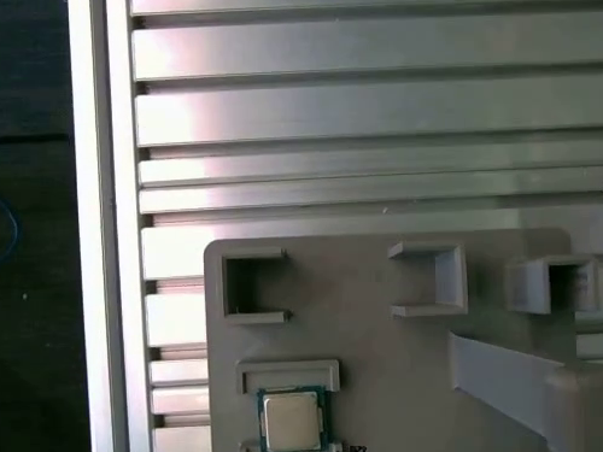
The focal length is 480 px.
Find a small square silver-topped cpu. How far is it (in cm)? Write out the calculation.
Position in the image: (291, 423)
Endpoints: (289, 392), (292, 451)
Span in the image = √((292 − 289)² + (451 − 392)²) = 59 px
Real span ≈ 3.3 cm
Depth = focal length × real span / span in the image = 480 × 3.3 / 59 = 26.8 cm
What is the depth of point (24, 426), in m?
1.111
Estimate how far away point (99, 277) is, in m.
0.281
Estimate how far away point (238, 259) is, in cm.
24.9
